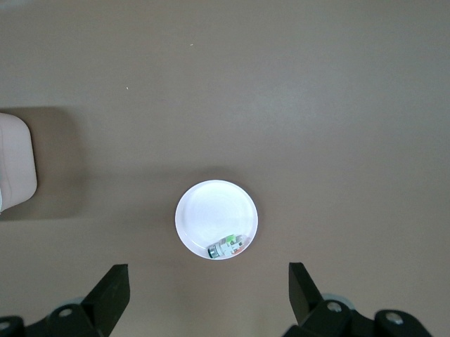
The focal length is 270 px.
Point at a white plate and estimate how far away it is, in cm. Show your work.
Position in the image: (216, 210)
Opposite edges: (188, 248), (244, 192)
Size in the image = sqrt((244 - 188)**2 + (248 - 192)**2) = 79 px
Physical size ~ 18.2 cm
Distance from the camera = focal length * physical size / size in the image = 270 * 18.2 / 79 = 62.2 cm
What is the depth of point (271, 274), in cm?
63.7
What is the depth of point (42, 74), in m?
0.592
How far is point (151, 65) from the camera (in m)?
0.581
